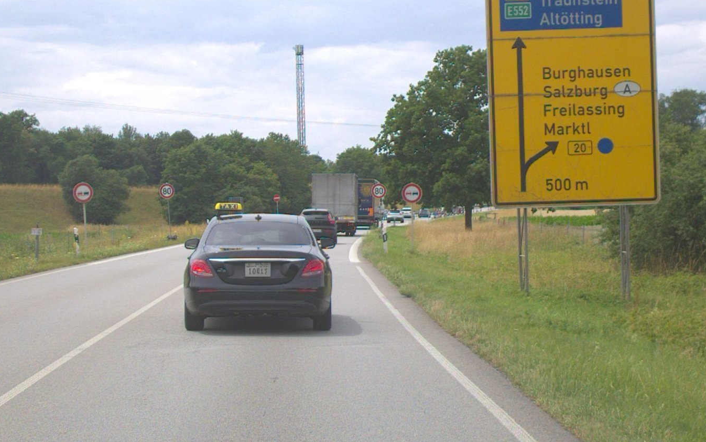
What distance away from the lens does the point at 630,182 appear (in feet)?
107

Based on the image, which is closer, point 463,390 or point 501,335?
point 463,390

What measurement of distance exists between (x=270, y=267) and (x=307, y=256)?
0.45m

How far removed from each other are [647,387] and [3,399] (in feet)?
17.2

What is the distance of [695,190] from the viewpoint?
40.1 meters

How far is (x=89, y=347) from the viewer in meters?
19.7

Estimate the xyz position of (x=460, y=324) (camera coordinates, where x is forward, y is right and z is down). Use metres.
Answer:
(23.20, 1.38, 1.32)

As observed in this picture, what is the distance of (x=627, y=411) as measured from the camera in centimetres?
1287

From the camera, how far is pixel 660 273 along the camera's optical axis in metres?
38.2

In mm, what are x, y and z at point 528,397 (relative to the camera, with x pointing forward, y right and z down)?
(14795, 1442, 1436)

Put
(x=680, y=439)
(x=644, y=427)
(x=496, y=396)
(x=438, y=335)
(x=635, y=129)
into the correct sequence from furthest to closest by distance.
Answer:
(x=635, y=129) > (x=438, y=335) > (x=496, y=396) > (x=644, y=427) > (x=680, y=439)

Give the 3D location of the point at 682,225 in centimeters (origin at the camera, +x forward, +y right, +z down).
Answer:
(4025, 733, 12)

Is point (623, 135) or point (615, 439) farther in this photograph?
point (623, 135)

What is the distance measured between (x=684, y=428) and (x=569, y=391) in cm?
189

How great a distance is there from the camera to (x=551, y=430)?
1261 centimetres

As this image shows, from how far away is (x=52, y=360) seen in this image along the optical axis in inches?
712

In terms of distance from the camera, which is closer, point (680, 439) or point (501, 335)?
point (680, 439)

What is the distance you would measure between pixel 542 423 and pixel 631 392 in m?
1.51

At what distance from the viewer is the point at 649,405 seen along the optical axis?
1341 cm

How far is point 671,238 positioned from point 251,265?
70.0 feet

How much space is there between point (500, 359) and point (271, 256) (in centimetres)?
367

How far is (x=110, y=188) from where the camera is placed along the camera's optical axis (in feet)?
218

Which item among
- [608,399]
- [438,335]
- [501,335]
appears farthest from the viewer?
[438,335]
